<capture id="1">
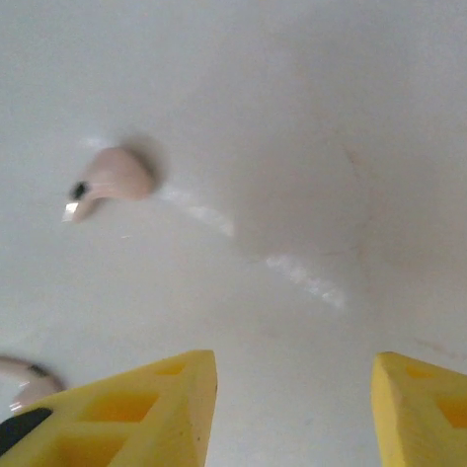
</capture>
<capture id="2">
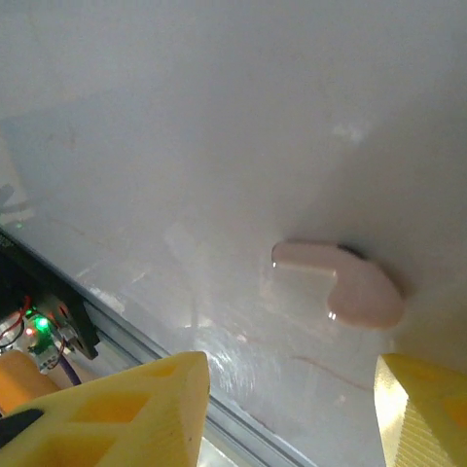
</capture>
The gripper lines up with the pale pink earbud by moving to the right.
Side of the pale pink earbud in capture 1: left.
